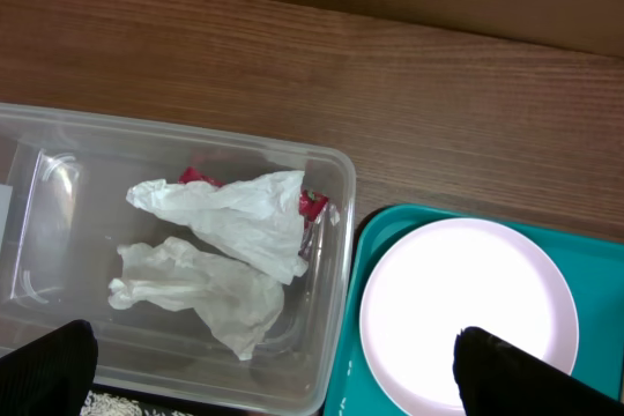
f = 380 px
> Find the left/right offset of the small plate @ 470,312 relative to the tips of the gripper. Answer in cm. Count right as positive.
17.7
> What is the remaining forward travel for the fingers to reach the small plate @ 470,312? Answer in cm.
19.5
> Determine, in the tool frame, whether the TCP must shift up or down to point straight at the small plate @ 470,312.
down
